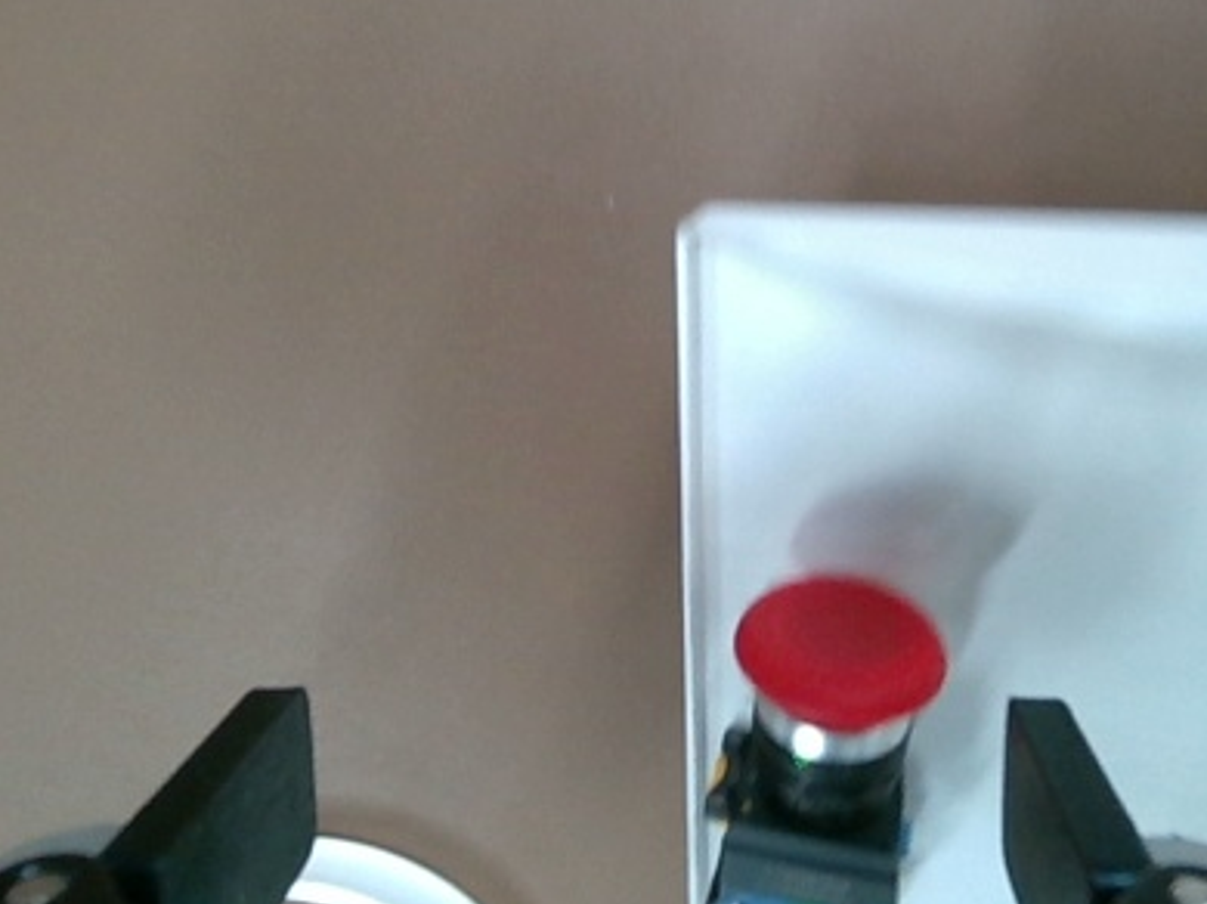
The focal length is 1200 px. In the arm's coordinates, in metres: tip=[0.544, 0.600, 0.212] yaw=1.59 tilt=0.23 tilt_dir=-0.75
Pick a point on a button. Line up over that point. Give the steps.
Button: at (827, 778)
Going straight down, the gripper lands at: (741, 517)
Offset right in the picture ≈ 0.019 m
Offset up in the picture ≈ -0.035 m
Picture right, in the arm's axes = (cos(yaw), sin(yaw)) = (cos(1.59), sin(1.59)) = (-0.019, 1.000)
Picture up, in the arm's axes = (-sin(yaw), cos(yaw)) = (-1.000, -0.019)
Move = offset right × picture right + offset up × picture up = 0.019 × (-0.019, 1.000) + (-0.035) × (-1.000, -0.019) = (0.035, 0.020) m
New position = tip + move = (0.544, 0.600) + (0.035, 0.020) = (0.579, 0.620) m
Distance to move = √(0.035² + 0.020²) = 0.040 m
Already lined up (within 0.02 m)? 0.040 ≥ 0.02, so no
